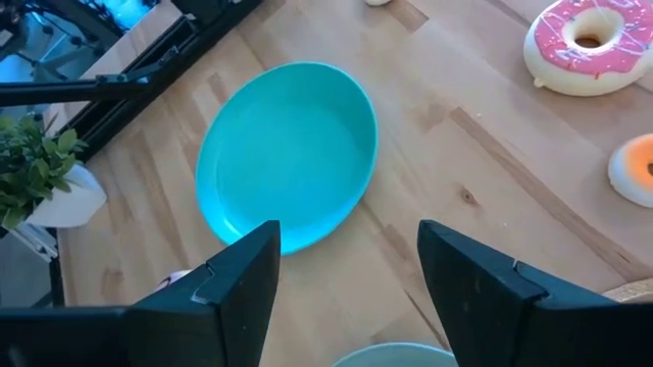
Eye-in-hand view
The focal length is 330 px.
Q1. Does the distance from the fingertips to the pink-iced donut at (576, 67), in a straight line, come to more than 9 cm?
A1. Yes.

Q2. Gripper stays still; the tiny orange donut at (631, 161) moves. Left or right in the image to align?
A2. Left.

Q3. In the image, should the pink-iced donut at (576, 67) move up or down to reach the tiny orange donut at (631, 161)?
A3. Down.

